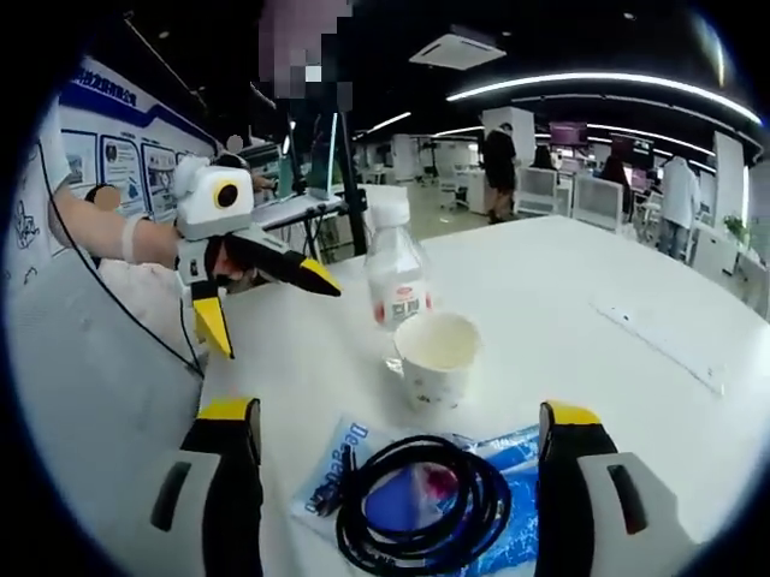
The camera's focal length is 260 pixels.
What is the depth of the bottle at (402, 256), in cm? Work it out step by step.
True size ~ 5.1 cm
Edges: (364, 261), (423, 254)
Size in the image = sqrt((423 - 364)**2 + (261 - 254)**2) = 59 px
Distance from the camera = focal length * true size / size in the image = 260 * 5.1 / 59 = 22.5 cm
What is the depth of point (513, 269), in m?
0.46
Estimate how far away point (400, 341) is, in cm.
19.5
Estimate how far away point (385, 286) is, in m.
0.21
